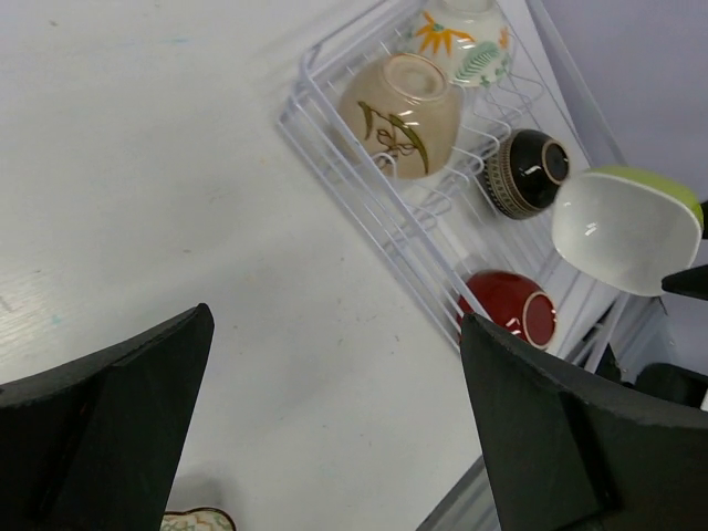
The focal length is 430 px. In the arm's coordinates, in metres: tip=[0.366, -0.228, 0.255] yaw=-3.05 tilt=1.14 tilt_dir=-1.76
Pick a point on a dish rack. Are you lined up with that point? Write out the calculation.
Dish rack: at (462, 237)
Going straight down, the gripper lands at: (192, 332)
Offset right in the image ≈ 0.300 m
Offset up in the image ≈ 0.121 m
Image right, in the arm's axes = (cos(yaw), sin(yaw)) = (cos(-3.05), sin(-3.05)) = (-0.996, -0.091)
Image up, in the arm's axes = (-sin(yaw), cos(yaw)) = (0.091, -0.996)
Move = offset right × image right + offset up × image up = 0.300 × (-0.996, -0.091) + 0.121 × (0.091, -0.996) = (-0.288, -0.148) m
New position = tip + move = (0.366, -0.228) + (-0.288, -0.148) = (0.078, -0.376) m
Length of the move = √((-0.288)² + (-0.148)²) = 0.324 m
Lined up (within 0.02 m)? 0.324 ≥ 0.02, so no
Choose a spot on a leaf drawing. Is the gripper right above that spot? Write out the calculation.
Leaf drawing: at (485, 52)
Going straight down, the gripper lands at: (192, 332)
Offset right in the image ≈ 0.227 m
Offset up in the image ≈ 0.271 m
Image right, in the arm's axes = (cos(yaw), sin(yaw)) = (cos(-3.05), sin(-3.05)) = (-0.996, -0.091)
Image up, in the arm's axes = (-sin(yaw), cos(yaw)) = (0.091, -0.996)
Move = offset right × image right + offset up × image up = 0.227 × (-0.996, -0.091) + 0.271 × (0.091, -0.996) = (-0.201, -0.291) m
New position = tip + move = (0.366, -0.228) + (-0.201, -0.291) = (0.165, -0.519) m
Length of the move = √((-0.201)² + (-0.291)²) = 0.354 m
Lined up (within 0.02 m)? 0.354 ≥ 0.02, so no
